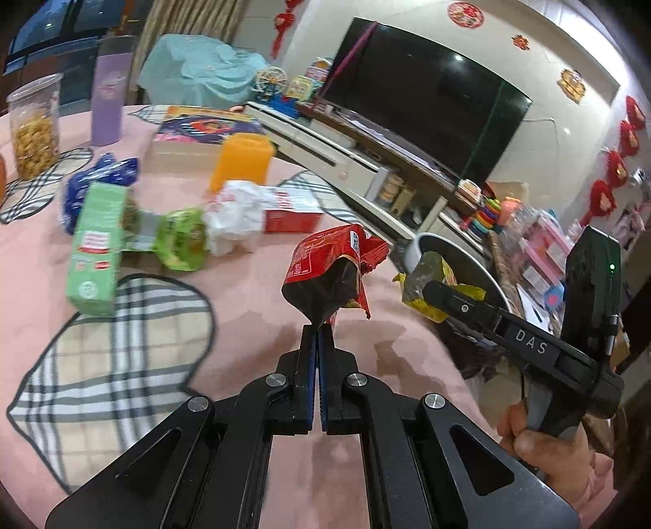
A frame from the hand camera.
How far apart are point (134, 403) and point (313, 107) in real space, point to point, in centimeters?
165.4 cm

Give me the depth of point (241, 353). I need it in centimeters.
16.4 cm

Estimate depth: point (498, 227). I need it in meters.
1.005 m

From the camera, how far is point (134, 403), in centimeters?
10.6 cm

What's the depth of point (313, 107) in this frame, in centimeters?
134.4 cm

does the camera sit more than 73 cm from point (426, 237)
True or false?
false

